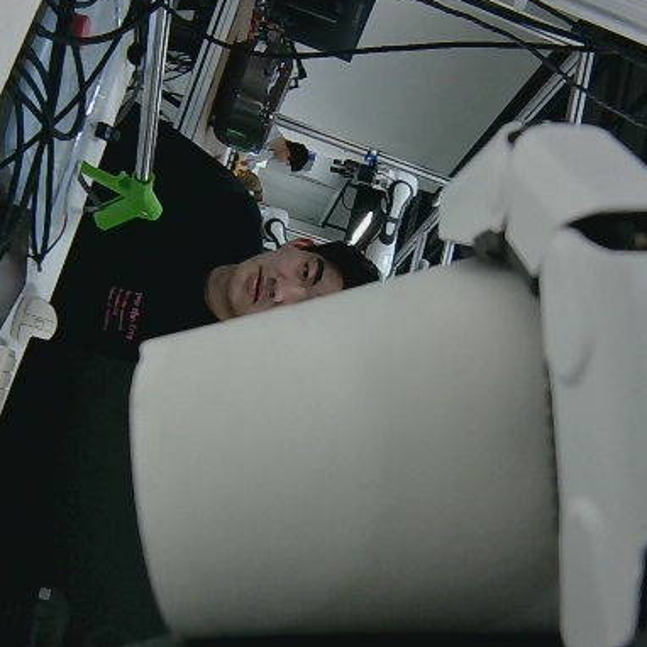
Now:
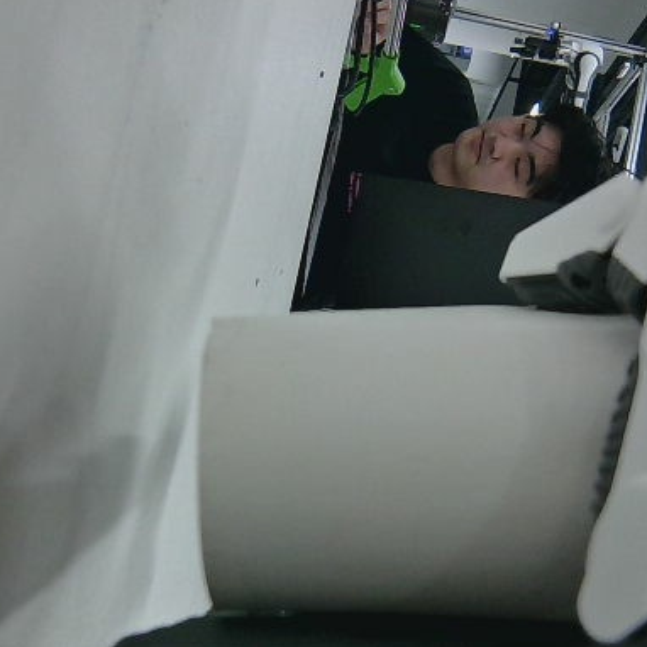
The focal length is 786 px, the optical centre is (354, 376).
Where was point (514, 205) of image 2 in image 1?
hidden
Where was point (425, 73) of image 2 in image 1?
[206, 193]
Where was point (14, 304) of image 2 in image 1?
out of view
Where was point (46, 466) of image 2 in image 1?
out of view
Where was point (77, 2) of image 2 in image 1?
out of view
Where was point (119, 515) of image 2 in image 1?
out of view
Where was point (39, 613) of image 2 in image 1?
out of view
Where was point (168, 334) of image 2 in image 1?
out of view
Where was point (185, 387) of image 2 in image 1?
out of view
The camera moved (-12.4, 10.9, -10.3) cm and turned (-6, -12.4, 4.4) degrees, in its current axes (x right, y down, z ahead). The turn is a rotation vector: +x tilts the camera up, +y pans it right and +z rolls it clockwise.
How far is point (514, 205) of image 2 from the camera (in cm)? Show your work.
Same point in image 1: hidden, so can't triangulate
Depth by eye ≈ 70.3 cm
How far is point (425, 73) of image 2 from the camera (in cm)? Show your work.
Same point in image 1: (206, 193)
Lens distortion: small
Without the rotation = (206, 193) rotated by (6, 12.4, -4.4) degrees = (359, 114)
Shift in x = 359 − 425 = -66 px
Pixels from centre = 359 − 354 = 5 px
Depth = (focal length × move right − pixels from centre × move ahead) / shift = (786 × (-12.4) − 5 × (-10.3)) / (-66) = (-9746.4 − (-51.5)) / (-66) = -9694.9 / (-66) = 146.9 cm
